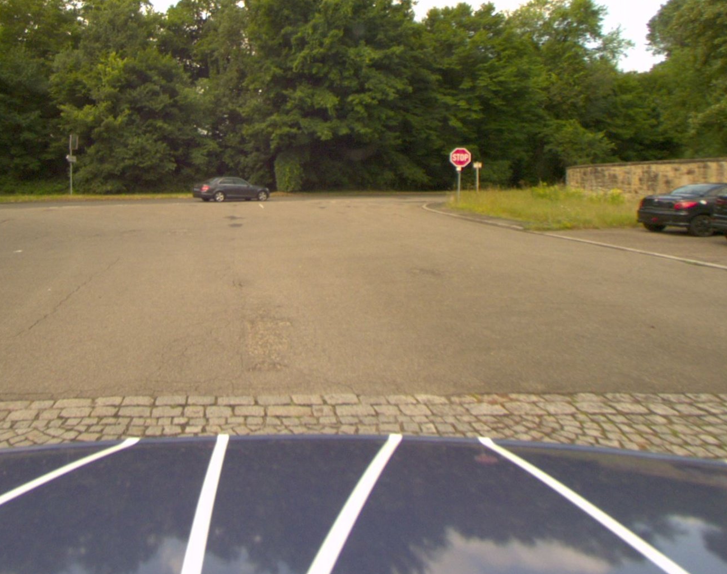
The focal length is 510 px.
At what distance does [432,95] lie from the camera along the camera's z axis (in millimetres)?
41840

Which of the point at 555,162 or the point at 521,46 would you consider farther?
the point at 555,162

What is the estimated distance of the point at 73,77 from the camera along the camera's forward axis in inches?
1216

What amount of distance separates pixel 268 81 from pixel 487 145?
2309cm

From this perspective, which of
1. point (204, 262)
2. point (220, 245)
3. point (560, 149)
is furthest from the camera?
point (560, 149)

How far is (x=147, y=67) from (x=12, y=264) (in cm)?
3073

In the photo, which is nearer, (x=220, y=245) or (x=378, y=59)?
(x=220, y=245)

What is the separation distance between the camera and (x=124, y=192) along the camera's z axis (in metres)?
34.9

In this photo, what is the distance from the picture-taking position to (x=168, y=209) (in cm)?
2058

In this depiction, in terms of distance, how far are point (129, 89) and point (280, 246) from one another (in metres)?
32.4

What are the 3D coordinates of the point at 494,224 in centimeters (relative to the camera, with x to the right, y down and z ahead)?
(424, -226, 1929)

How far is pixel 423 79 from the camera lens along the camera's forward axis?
4176cm

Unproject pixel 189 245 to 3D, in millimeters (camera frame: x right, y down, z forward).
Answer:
(-3971, -861, 11275)

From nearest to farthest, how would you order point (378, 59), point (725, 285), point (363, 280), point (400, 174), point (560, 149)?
point (363, 280) → point (725, 285) → point (378, 59) → point (400, 174) → point (560, 149)

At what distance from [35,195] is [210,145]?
1358cm

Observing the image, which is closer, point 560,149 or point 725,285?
point 725,285

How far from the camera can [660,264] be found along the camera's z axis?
481 inches

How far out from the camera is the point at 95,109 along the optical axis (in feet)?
99.1

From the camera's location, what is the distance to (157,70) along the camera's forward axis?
34.3 meters

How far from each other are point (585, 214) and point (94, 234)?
15629mm

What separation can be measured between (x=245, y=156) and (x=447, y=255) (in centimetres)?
2969

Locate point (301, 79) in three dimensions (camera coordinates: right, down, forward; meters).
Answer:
(-4.33, -15.04, 35.89)

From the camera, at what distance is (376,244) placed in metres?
12.4
